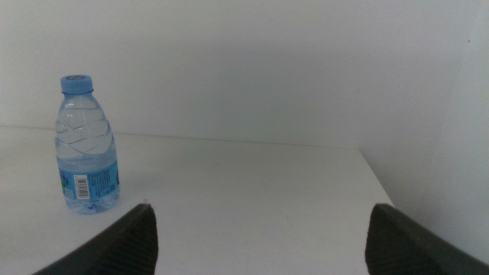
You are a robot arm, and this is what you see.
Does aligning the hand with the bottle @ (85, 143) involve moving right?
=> No
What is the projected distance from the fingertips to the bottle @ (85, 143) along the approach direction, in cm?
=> 26.4cm
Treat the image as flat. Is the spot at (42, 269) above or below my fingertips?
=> Below
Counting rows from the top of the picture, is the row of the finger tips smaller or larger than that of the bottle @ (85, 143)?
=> Larger
